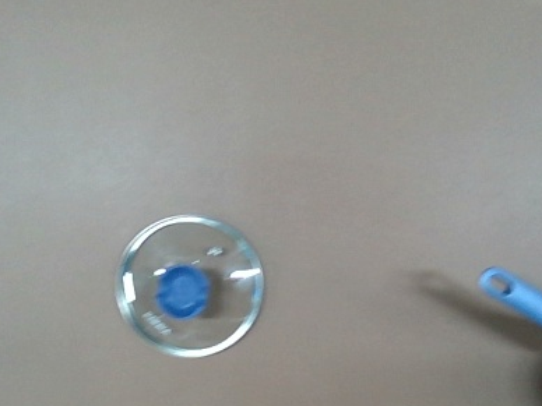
(1) Let's figure out how wide the lid at pixel column 190, row 286 is. Answer in cm. Round it. Just the number.
Solution: 17
(2) what is distance of the lid at pixel column 190, row 286 to the camera
Answer in cm. Round it. Just the number.
Solution: 61
